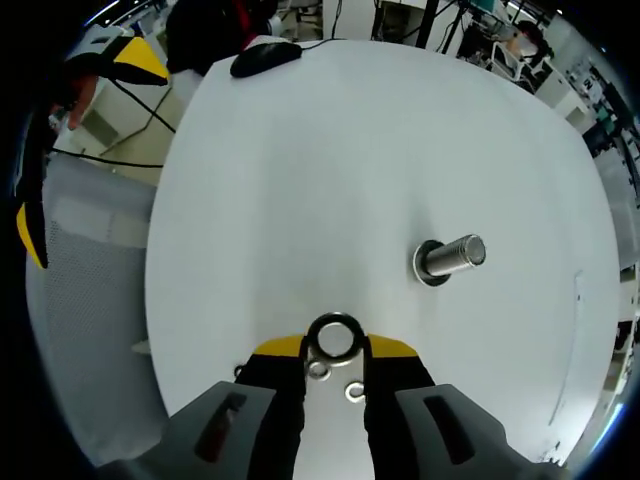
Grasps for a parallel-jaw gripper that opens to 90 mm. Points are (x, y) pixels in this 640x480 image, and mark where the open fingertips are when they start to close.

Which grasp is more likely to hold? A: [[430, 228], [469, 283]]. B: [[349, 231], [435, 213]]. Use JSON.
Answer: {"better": "A", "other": "misses"}

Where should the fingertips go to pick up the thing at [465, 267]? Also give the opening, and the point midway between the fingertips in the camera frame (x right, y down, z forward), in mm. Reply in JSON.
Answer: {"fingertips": [[437, 230], [452, 290]], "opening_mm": 41, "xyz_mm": [77, 10, 123]}

